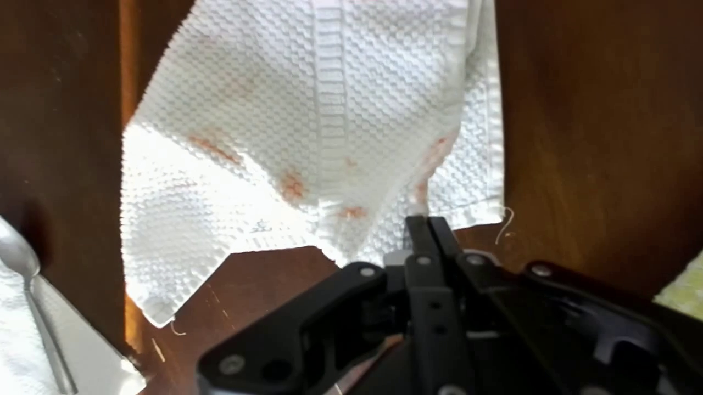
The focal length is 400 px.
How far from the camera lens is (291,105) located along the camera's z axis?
20.8 centimetres

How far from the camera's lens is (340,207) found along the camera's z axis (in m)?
0.208

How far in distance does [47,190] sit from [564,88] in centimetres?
32.5

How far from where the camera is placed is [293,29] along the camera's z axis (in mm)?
201

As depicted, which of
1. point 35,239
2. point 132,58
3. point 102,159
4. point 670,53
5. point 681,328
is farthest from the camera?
point 35,239

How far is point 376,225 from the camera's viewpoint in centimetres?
20.0

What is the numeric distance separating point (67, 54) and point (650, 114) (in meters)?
0.321

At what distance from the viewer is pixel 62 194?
0.274 metres

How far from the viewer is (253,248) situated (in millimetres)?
246

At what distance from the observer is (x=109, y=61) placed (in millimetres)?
239

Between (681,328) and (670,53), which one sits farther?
(670,53)

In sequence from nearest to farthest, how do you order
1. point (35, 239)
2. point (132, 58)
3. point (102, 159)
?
point (132, 58) < point (102, 159) < point (35, 239)

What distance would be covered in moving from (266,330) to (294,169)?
12.3 cm

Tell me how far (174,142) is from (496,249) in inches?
7.13

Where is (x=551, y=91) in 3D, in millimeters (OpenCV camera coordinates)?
(96, -53, 197)

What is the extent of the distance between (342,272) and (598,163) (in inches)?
6.12

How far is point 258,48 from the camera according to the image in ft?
0.672

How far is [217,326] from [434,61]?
0.726ft

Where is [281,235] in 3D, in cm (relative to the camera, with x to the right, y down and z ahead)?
(-4.4, 2.1, 24.1)

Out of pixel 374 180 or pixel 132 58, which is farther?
pixel 132 58

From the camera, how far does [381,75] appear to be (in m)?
0.200

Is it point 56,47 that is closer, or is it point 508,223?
point 508,223

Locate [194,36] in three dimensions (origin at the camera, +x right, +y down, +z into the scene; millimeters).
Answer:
(-81, -83, 204)
